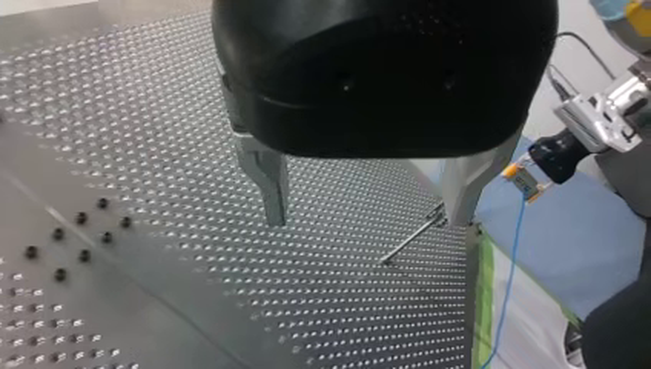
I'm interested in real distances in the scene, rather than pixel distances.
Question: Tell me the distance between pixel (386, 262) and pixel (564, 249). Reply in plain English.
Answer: The distance separating pixel (386, 262) and pixel (564, 249) is roughly 770 millimeters.

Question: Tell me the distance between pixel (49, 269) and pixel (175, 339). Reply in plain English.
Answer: The distance separating pixel (49, 269) and pixel (175, 339) is roughly 124 millimeters.

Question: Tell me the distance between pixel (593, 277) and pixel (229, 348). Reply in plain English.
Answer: The distance separating pixel (593, 277) and pixel (229, 348) is roughly 1119 millimeters.

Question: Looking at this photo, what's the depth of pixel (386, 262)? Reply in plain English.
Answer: From the look of it, pixel (386, 262) is 751 millimeters from the camera.

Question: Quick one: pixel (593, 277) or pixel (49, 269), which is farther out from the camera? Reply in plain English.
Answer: Of pixel (49, 269) and pixel (593, 277), the one farther from the camera is pixel (593, 277).

